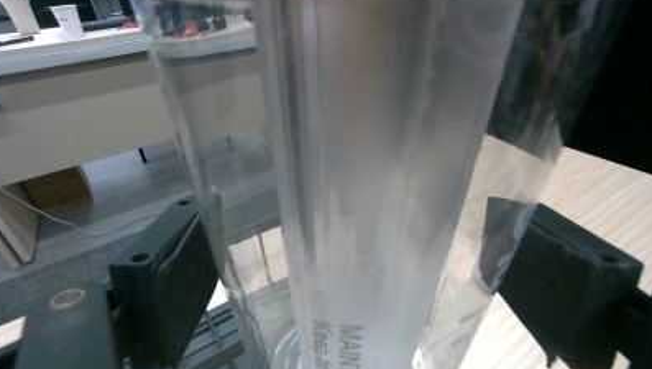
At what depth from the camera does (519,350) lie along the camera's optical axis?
284 mm

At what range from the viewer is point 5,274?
1289mm

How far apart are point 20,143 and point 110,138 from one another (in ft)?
0.880

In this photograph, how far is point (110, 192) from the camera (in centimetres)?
174.5

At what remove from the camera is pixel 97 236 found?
1447mm

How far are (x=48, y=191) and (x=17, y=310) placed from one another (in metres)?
0.617

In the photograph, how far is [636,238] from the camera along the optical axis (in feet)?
1.246

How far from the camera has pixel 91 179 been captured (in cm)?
186.0

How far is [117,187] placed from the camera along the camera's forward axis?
178.3 cm

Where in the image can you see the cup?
(386, 192)

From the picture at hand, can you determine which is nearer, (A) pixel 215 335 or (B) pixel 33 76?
(A) pixel 215 335

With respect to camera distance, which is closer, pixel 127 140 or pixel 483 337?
pixel 483 337

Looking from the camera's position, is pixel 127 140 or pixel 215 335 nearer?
pixel 215 335

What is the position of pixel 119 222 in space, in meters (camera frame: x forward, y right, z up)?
(1.528, -0.896, -0.164)

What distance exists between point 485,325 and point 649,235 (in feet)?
0.769

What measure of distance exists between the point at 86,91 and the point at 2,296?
757 millimetres

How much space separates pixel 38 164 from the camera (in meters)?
1.258

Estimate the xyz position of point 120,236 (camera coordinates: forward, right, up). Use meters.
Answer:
(1.440, -0.837, -0.214)
